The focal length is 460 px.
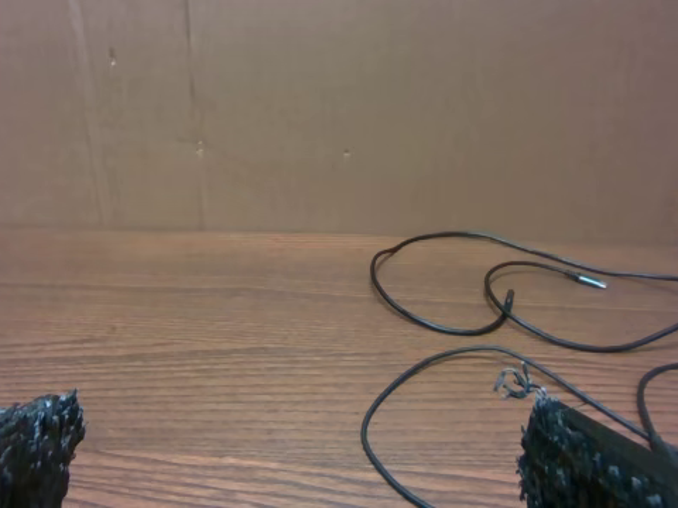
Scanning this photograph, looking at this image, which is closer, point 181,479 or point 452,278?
point 181,479

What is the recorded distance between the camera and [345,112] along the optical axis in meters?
0.566

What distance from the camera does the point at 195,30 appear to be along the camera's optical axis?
52.4 centimetres

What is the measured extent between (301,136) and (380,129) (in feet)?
0.326

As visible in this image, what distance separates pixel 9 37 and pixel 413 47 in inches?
19.15

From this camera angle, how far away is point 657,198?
61.7 centimetres

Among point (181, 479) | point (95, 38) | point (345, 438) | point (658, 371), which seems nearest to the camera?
point (181, 479)

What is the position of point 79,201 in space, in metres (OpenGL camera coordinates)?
(-0.362, 0.074, -0.611)

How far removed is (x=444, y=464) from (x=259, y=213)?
1.352ft

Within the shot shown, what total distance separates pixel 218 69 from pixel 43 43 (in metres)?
0.216

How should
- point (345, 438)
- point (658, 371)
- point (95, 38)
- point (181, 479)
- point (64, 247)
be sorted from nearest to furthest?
1. point (181, 479)
2. point (345, 438)
3. point (658, 371)
4. point (95, 38)
5. point (64, 247)

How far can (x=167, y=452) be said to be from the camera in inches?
11.77

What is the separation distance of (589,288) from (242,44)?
0.485 metres

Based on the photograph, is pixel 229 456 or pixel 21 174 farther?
pixel 21 174

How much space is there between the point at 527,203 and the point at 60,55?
621 millimetres

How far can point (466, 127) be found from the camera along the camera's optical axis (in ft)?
1.890

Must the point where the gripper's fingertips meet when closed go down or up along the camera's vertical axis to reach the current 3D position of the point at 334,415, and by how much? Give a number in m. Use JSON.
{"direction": "down", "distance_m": 0.084}

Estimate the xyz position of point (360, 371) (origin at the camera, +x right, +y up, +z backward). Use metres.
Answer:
(0.017, -0.097, -0.381)

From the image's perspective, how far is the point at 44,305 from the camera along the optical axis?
1.471 ft

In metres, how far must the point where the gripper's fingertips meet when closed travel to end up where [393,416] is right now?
0.264

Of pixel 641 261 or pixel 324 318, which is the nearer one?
pixel 324 318

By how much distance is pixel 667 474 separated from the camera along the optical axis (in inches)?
2.63

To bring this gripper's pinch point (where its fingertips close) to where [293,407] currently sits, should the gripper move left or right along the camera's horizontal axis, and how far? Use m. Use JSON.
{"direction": "left", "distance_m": 0.028}

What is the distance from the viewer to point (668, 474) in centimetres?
6.7

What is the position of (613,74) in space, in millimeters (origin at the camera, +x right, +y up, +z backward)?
(317, 209, -551)

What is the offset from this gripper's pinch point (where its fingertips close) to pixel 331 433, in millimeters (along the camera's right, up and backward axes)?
(1, -92, -226)

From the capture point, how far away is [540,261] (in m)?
0.585
